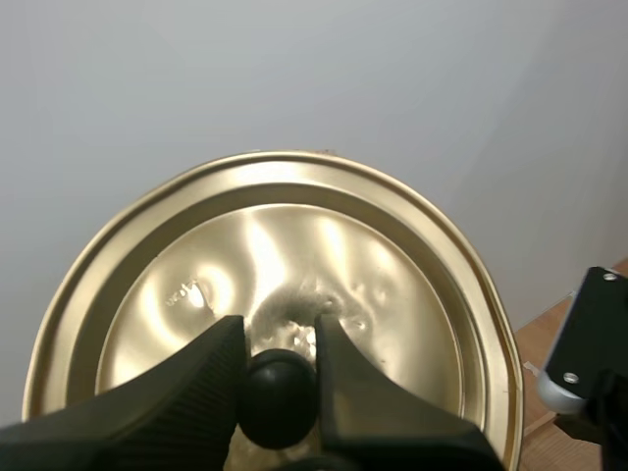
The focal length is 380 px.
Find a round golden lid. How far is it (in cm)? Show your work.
Pixel: (378, 285)
Endpoints: (67, 274), (508, 321)
Size in the image = √((508 - 67)² + (321 - 274)²) = 443 px
True size ≈ 15.8 cm
Depth = focal length × true size / size in the image = 380 × 15.8 / 443 = 13.6 cm
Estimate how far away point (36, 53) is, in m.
0.29
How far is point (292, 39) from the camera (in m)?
0.35
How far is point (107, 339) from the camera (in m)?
0.14
